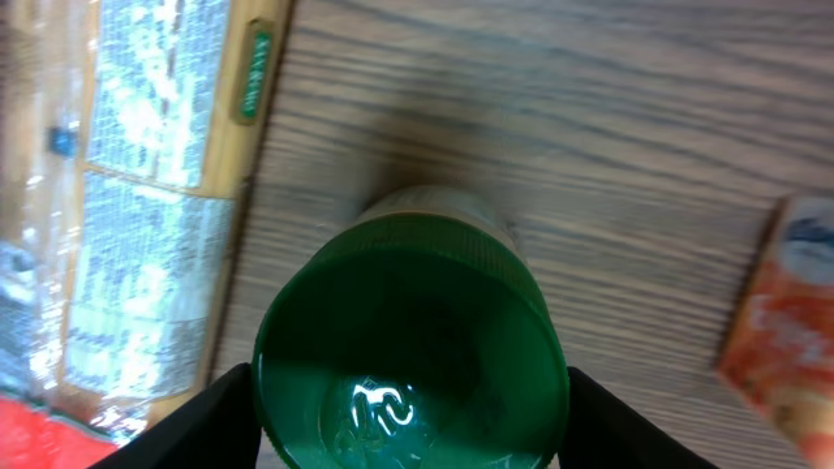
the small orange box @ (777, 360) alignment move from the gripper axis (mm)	right 119, down 24
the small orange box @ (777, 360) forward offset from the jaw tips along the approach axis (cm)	3.6
